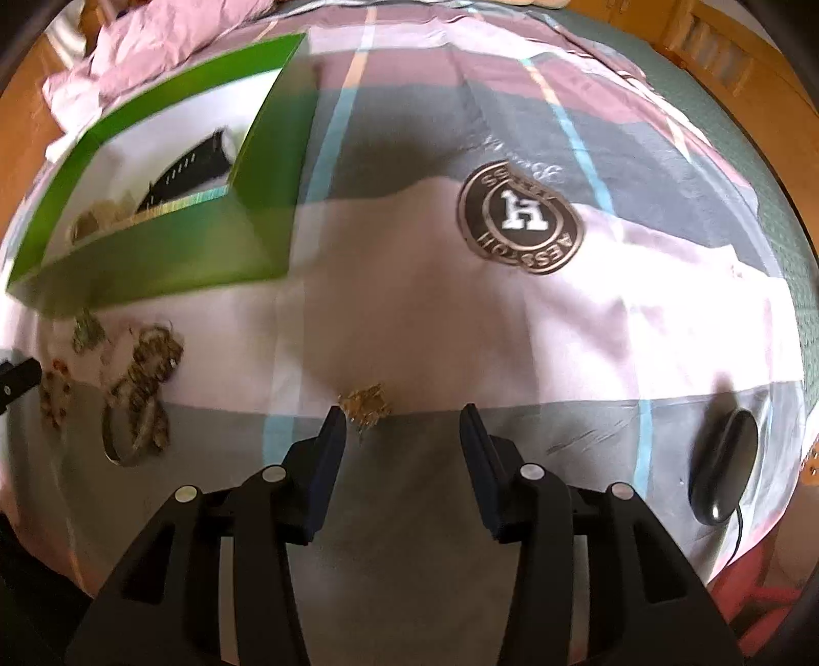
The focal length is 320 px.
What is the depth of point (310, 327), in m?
0.151
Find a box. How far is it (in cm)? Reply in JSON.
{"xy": [225, 234], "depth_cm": 11.6}
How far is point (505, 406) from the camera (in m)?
0.140
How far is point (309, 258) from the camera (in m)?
0.163
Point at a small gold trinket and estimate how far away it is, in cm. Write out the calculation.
Position in the image: (365, 408)
Opposite edges: (358, 390), (373, 425)
Apparent size = sqrt((373 - 358)^2 + (425 - 390)^2) = 38 px
Actual size ≈ 1.7 cm
Distance = focal length * actual size / apparent size = 320 * 1.7 / 38 = 14.3 cm
